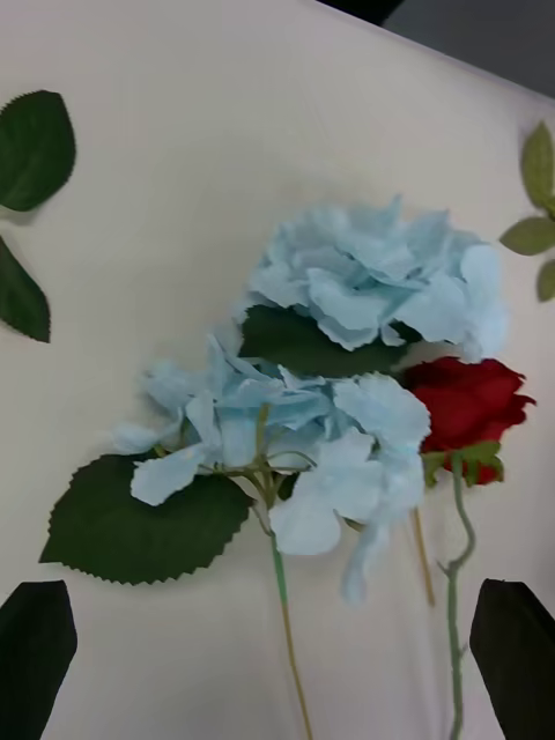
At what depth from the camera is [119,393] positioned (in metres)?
0.259

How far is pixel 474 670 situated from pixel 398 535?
13.4cm

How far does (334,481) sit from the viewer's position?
0.653 feet

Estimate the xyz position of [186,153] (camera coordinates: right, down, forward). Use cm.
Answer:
(-5.5, -13.6, 28.2)

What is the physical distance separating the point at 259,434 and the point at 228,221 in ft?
0.473

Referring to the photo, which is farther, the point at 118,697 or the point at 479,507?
the point at 479,507

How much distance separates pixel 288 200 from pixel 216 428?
170 millimetres

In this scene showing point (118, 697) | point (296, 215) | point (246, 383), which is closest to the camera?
point (246, 383)

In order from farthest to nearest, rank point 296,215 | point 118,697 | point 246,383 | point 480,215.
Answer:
point 480,215
point 296,215
point 118,697
point 246,383

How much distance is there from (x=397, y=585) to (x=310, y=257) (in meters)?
0.242

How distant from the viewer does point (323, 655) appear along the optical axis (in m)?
0.299

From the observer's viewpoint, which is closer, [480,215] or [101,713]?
[101,713]

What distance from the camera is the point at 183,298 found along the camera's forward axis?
0.276 m

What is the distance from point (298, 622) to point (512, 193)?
38.8 centimetres

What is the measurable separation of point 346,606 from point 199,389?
0.624 feet

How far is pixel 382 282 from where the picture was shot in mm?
235

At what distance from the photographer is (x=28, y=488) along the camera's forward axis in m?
0.238

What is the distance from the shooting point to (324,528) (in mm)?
200

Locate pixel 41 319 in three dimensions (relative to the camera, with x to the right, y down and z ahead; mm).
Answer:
(-126, -27, 243)

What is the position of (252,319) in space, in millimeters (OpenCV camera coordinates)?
(-12, -27, 242)

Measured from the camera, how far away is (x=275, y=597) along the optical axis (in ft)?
0.947

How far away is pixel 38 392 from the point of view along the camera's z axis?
0.242 m

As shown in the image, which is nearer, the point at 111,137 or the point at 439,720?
the point at 111,137
